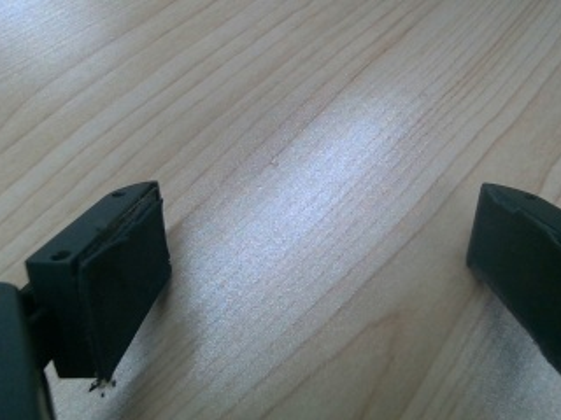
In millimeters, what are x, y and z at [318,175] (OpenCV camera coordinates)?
(11, -10, 113)

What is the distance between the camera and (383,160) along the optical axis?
115 millimetres

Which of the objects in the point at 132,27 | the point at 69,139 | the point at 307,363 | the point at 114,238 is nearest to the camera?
the point at 114,238

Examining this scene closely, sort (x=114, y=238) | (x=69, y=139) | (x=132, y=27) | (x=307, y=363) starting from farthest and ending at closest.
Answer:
(x=132, y=27)
(x=69, y=139)
(x=307, y=363)
(x=114, y=238)

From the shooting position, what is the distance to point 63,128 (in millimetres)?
121

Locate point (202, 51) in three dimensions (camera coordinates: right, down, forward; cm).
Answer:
(-2.7, -5.5, 13.4)

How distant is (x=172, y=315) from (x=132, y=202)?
0.033 meters

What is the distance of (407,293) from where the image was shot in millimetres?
98

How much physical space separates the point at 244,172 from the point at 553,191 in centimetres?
9.2

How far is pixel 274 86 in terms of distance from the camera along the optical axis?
12.7cm

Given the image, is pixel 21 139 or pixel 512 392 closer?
pixel 512 392

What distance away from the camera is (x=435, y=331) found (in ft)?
0.307

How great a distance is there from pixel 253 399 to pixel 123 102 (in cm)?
9.8

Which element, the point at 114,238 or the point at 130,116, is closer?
the point at 114,238

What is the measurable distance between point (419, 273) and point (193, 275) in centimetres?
6.0

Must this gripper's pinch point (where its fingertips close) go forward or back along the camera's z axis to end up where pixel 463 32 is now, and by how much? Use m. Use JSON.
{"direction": "forward", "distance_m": 0.026}

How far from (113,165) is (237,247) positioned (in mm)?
46

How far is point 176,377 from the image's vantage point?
0.091m

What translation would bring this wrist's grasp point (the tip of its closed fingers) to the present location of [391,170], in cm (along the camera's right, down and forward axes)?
(1.9, -1.4, 0.2)

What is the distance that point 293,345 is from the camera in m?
0.093

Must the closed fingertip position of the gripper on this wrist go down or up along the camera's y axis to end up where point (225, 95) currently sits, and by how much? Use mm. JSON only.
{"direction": "up", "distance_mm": 40}

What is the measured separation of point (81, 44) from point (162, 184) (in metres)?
0.066

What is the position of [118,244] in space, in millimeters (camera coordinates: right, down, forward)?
(-30, 6, 71)

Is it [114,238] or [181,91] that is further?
[181,91]

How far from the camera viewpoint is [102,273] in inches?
2.62

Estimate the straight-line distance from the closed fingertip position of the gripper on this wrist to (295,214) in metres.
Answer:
0.010

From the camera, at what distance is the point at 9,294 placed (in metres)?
0.063
